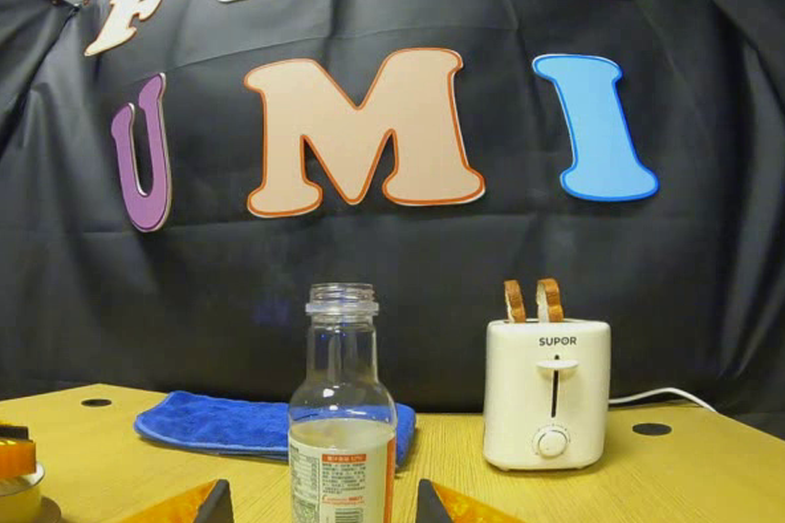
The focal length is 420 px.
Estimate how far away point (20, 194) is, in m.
0.84
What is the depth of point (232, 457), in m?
0.45
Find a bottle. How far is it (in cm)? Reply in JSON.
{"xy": [341, 434], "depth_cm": 20.3}
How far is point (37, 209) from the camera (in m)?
0.84
